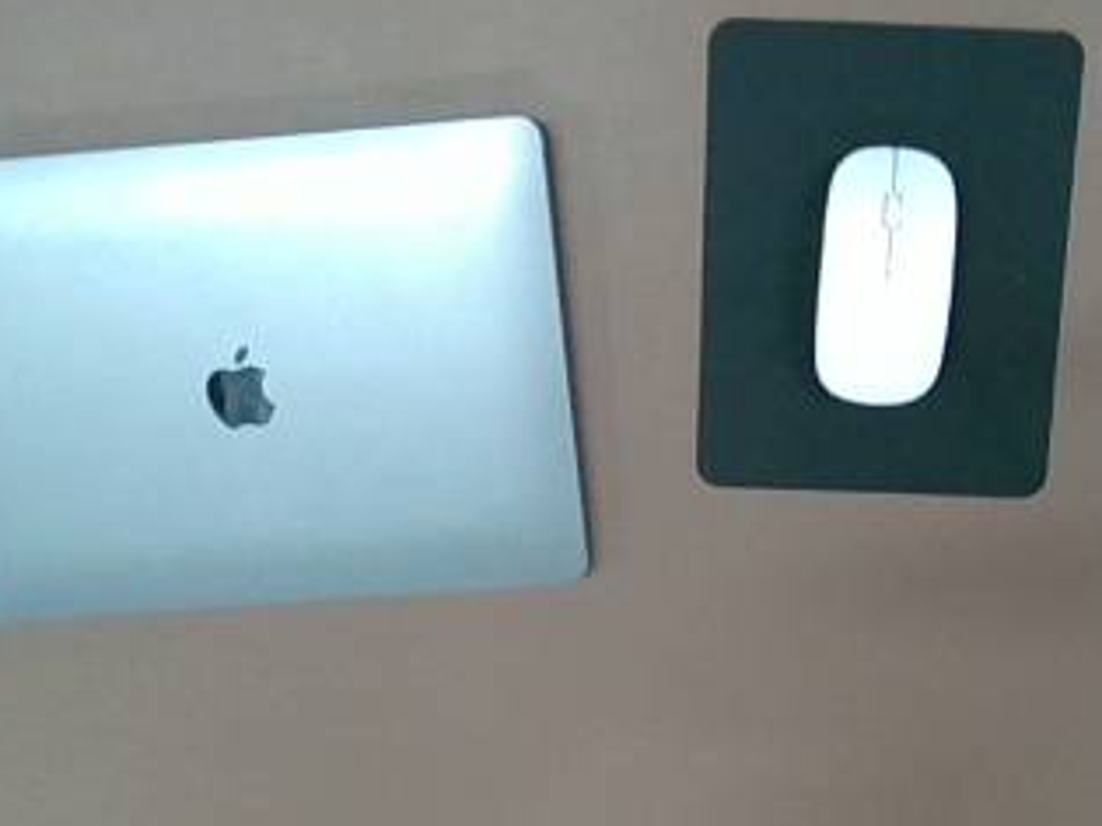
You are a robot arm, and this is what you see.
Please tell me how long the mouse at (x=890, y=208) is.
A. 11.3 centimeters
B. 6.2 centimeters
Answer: A
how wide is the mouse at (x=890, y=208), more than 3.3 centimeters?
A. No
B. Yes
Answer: B
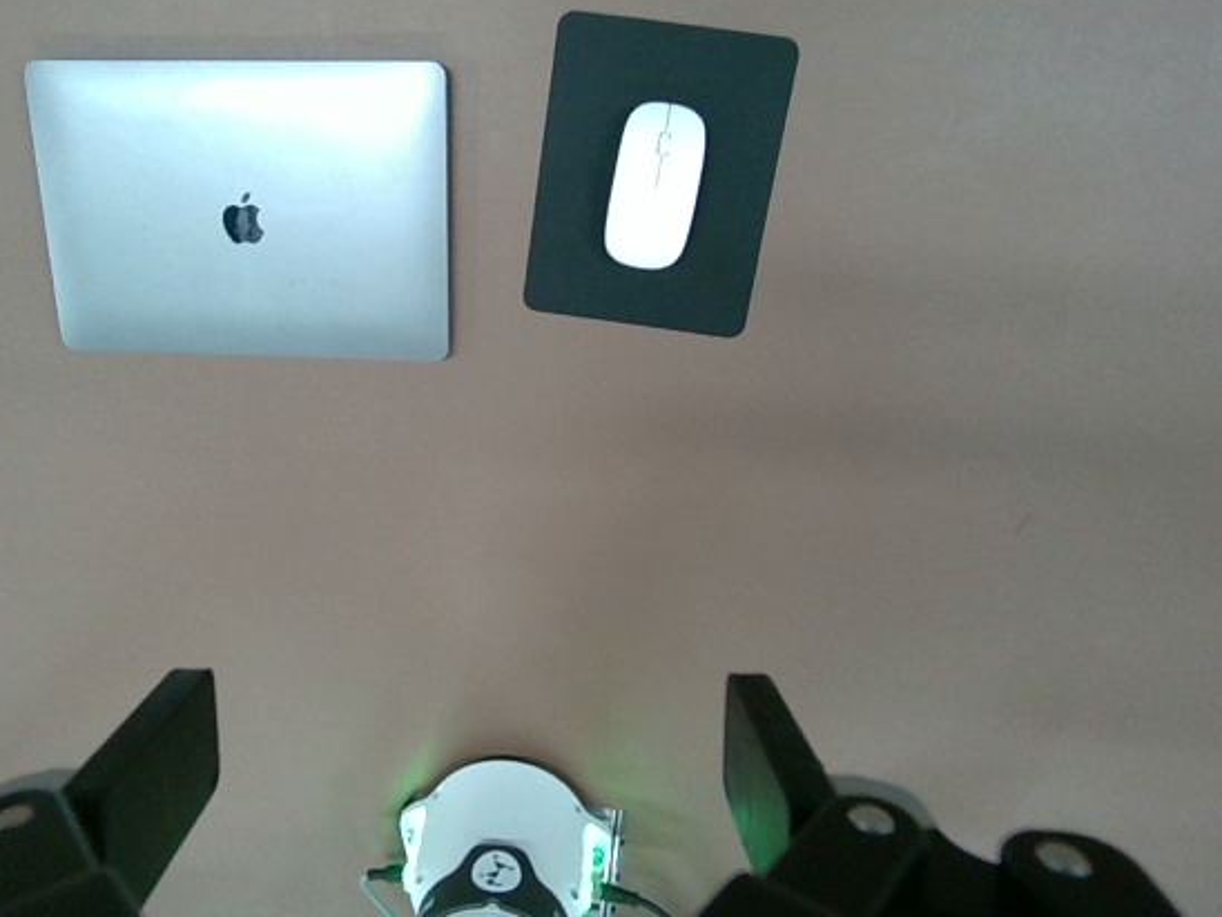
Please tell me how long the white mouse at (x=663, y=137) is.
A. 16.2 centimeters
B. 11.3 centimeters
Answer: B
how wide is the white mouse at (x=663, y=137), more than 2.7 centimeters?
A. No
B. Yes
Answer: B
